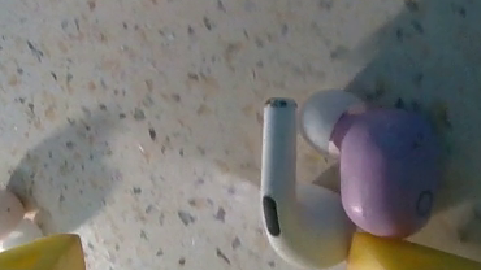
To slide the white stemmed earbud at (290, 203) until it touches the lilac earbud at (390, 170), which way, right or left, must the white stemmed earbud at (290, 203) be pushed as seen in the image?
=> right
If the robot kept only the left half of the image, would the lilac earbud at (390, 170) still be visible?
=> no
